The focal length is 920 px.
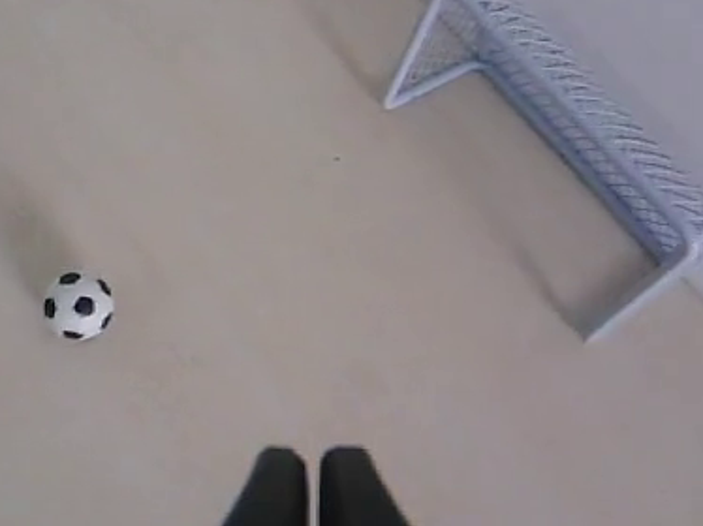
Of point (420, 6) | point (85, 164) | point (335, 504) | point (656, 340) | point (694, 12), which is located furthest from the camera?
point (420, 6)

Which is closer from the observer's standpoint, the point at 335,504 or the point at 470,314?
the point at 335,504

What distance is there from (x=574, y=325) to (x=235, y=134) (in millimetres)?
235

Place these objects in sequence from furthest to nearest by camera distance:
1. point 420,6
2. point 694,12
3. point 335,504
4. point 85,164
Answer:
point 420,6 → point 85,164 → point 694,12 → point 335,504

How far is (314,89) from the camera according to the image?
59.5 centimetres

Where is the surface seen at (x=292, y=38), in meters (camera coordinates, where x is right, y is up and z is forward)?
(-0.039, 0.148, 0.611)

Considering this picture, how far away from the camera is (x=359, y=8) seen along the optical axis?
638 millimetres

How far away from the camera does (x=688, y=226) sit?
0.45m

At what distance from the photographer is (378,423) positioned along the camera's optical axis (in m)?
0.50

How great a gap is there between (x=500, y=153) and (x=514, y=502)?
8.97 inches

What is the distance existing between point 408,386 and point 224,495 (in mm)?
118

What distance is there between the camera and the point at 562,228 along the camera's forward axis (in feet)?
1.94

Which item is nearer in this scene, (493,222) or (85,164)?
(85,164)

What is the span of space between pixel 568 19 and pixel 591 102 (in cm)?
10.4

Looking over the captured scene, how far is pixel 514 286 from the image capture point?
56.1 centimetres

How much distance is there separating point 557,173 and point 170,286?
26.5cm

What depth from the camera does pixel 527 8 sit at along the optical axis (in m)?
0.58

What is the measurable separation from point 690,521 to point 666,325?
118mm

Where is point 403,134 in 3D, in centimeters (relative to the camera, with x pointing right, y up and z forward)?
(3.3, 8.3, 59.5)

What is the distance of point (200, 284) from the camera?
0.51m

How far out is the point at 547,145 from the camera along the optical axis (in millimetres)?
618

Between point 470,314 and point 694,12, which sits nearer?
point 694,12

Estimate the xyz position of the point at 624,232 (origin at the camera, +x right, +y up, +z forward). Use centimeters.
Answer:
(17.5, 2.0, 60.0)
